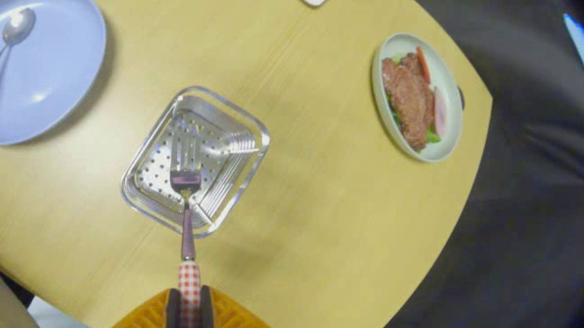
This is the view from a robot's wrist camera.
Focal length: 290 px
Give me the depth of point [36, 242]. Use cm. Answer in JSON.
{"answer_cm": 21.4}
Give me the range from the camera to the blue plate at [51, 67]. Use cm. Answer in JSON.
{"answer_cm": 21.6}
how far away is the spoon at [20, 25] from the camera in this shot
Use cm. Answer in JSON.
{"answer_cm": 18.6}
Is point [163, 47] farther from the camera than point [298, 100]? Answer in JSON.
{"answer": false}
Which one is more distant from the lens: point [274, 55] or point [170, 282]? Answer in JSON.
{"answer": "point [274, 55]"}
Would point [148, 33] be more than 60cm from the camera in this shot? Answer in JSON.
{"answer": false}
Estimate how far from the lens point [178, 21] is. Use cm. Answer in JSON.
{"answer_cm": 28.1}
